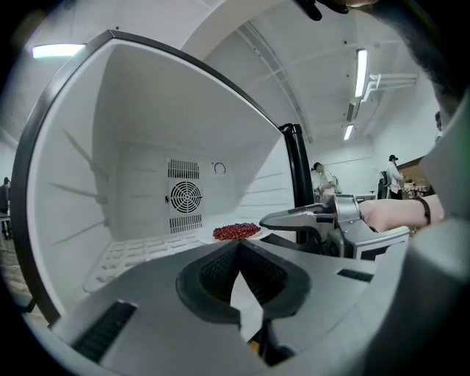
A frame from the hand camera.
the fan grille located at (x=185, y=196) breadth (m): 0.080
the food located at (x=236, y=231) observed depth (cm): 18.0
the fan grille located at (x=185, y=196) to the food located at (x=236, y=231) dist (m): 0.163
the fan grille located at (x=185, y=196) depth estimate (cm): 26.6
